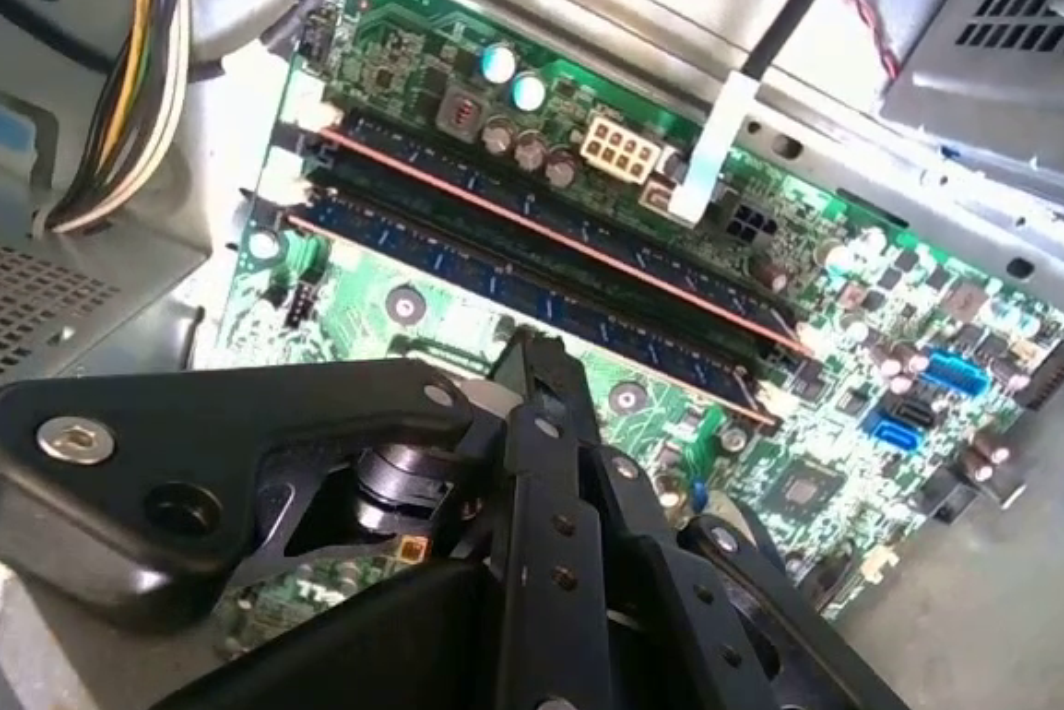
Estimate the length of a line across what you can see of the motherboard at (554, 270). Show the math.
True size ≈ 24.2 cm
Opposite edges: (270, 152), (1014, 461)
Apparent size = sqrt((1014 - 270)^2 + (461 - 152)^2) = 806 px
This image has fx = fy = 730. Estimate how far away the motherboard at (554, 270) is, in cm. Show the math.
Depth = focal length * true size / apparent size = 730 * 24.2 / 806 = 21.9 cm
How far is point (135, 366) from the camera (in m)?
0.192
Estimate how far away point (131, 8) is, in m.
0.188
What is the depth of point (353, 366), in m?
0.105
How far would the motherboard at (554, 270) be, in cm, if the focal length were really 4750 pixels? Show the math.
Depth = focal length * true size / apparent size = 4750 * 24.2 / 806 = 142.6 cm
